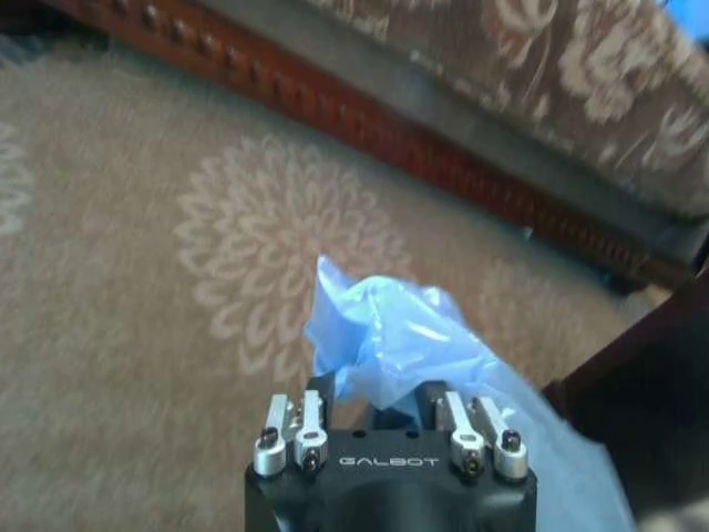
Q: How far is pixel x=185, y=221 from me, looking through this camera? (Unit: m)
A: Around 0.548 meters
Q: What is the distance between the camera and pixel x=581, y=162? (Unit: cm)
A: Around 71.2 centimeters
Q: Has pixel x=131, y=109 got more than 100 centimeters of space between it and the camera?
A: No
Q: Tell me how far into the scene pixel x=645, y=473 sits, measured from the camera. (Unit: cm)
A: Around 52.9 centimeters
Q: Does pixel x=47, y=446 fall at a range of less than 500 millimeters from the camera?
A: Yes
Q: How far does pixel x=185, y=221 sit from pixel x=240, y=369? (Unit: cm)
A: Around 20.2 centimeters
